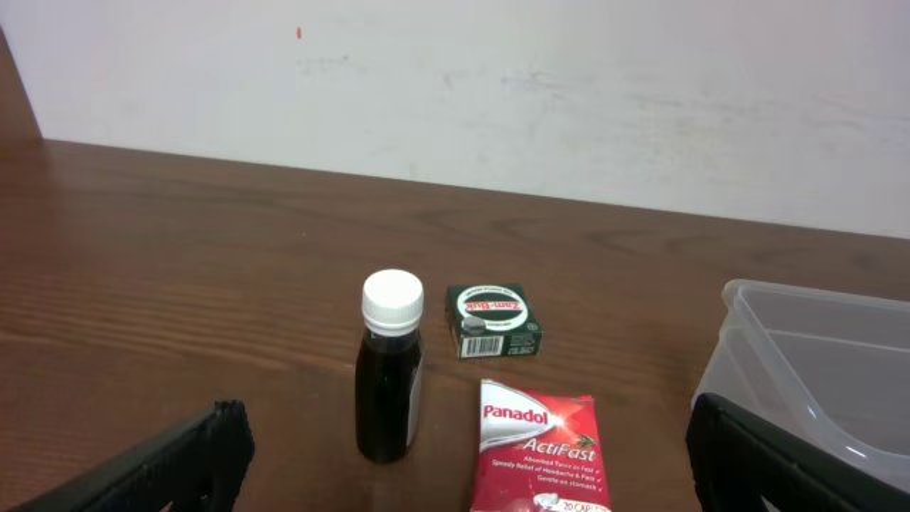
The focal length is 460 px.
Operator: Which side should the gripper move toward to decrease its distance from the bottle?
Robot: left
Operator: Judging by the image, which way, down or up, should the packet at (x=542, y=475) go to reach the container at (x=811, y=360)?
Robot: up
Operator: I need the image direction: is the packet up or down from the bottle in this shot?
Robot: down
Operator: Toward the bottle: must the container at (x=811, y=360) shift left or right in the frame?
Robot: left
Operator: The packet: which way does the bottle have to move to get there, right or left?
Robot: right
